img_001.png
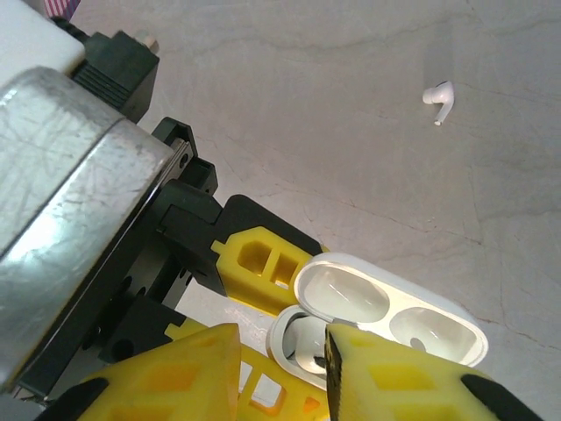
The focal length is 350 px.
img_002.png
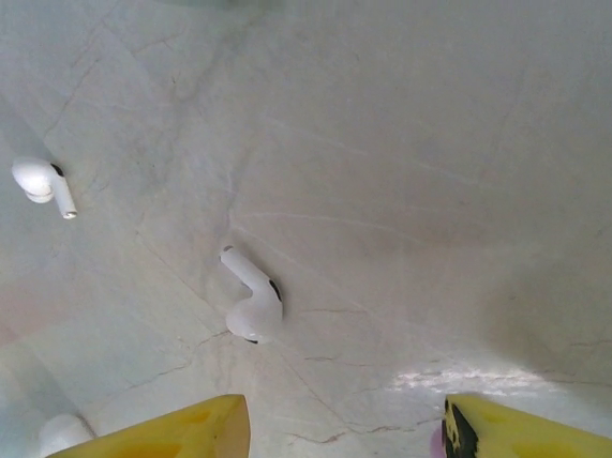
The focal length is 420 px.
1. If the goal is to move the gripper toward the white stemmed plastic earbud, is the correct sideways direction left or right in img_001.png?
Right.
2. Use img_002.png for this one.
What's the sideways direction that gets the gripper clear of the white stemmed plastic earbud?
Right.
